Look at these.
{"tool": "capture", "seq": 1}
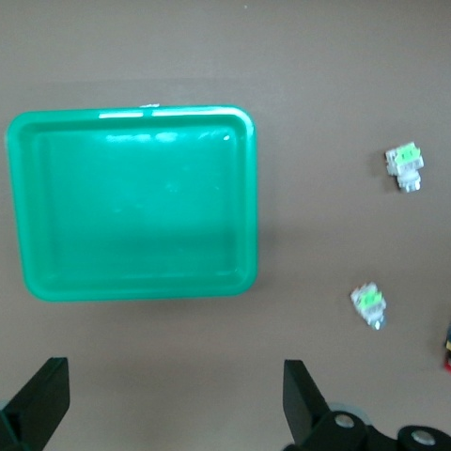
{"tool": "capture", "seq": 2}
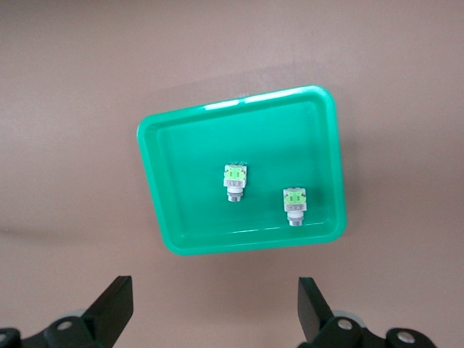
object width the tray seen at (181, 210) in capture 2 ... 33.5 centimetres
